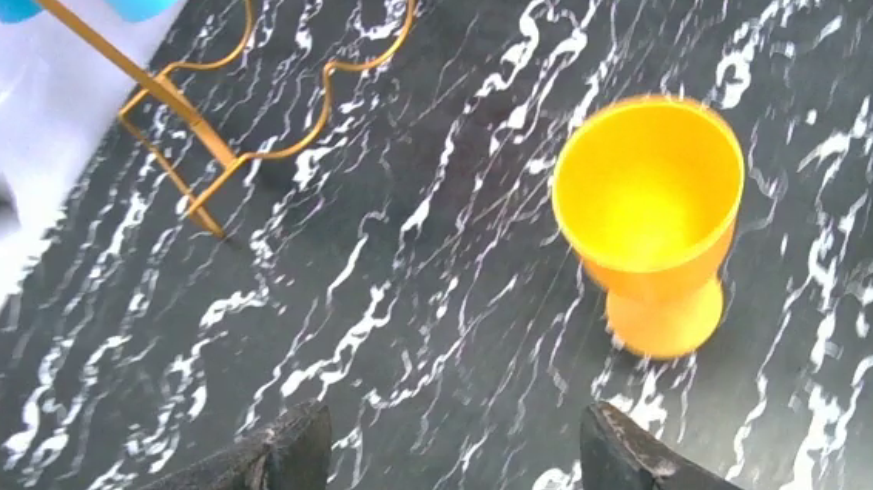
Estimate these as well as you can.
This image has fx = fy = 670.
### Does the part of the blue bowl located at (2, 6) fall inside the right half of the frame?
no

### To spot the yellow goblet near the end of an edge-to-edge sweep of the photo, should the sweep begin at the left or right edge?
left

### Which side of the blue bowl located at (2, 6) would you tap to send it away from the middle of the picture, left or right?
right

